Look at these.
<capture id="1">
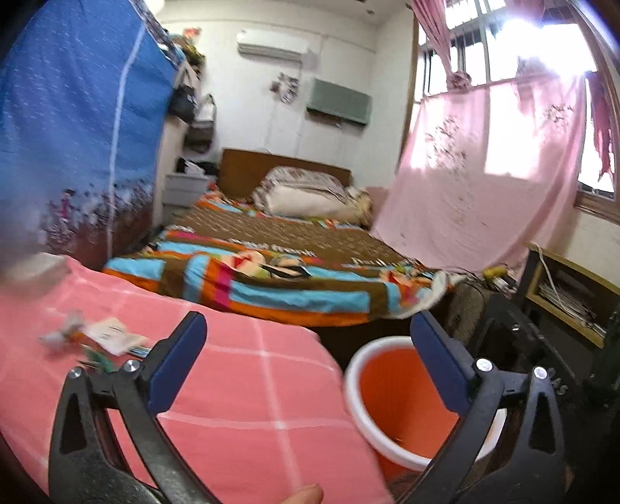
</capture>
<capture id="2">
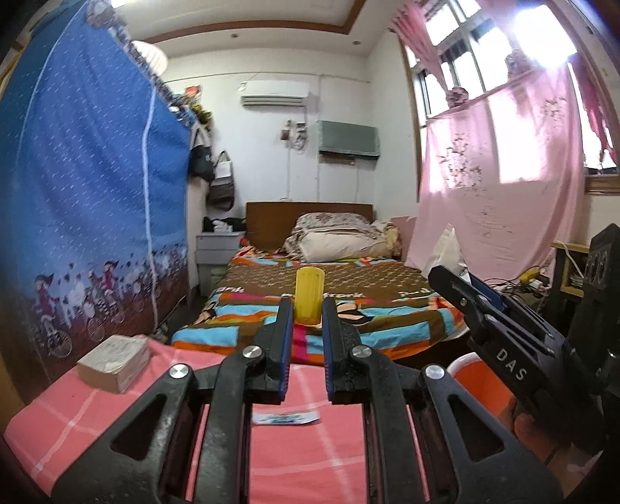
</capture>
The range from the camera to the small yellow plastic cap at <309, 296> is 0.118 meters.
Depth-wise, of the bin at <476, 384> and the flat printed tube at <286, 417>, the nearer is the flat printed tube.
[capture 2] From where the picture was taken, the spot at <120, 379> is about 0.219 meters away.
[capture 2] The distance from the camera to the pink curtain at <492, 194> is 1.054 meters.
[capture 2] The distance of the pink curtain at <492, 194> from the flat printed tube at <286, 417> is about 1.479 meters.
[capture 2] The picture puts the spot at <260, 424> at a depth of 0.219 meters.
